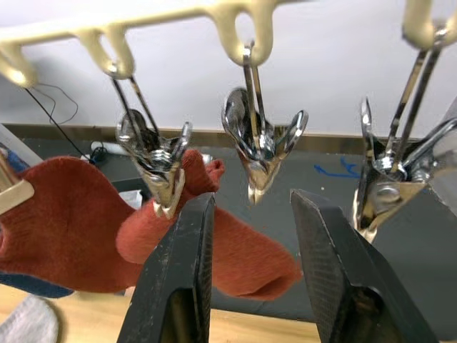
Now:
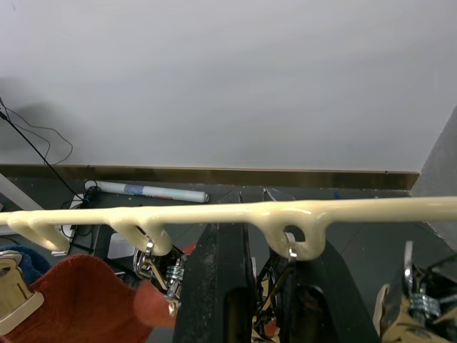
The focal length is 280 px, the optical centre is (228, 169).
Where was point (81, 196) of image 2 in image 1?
[88, 156]
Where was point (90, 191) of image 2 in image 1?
[96, 151]
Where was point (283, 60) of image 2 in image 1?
[294, 12]
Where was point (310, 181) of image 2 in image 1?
[316, 145]
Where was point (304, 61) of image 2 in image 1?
[316, 14]
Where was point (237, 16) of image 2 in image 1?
out of view
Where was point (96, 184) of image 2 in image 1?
[102, 145]
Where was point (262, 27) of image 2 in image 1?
out of view
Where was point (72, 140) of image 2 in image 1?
[77, 99]
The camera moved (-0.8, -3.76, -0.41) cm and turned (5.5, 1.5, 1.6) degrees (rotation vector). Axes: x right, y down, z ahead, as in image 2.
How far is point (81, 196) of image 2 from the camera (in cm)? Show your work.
Same point in image 1: (88, 156)
Lens distortion: small
Without the rotation = (88, 156) rotated by (-5.5, -1.5, -1.6) degrees = (79, 187)
Shift in y = 187 - 196 = -9 px, too small to triangulate
Depth by eye ~ 118.7 cm
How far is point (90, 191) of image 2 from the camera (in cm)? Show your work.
Same point in image 1: (96, 151)
Lens distortion: small
Without the rotation = (96, 151) rotated by (-5.5, -1.5, -1.6) degrees = (87, 182)
Shift in y = 182 - 191 = -9 px, too small to triangulate
Depth by eye ~ 118.8 cm
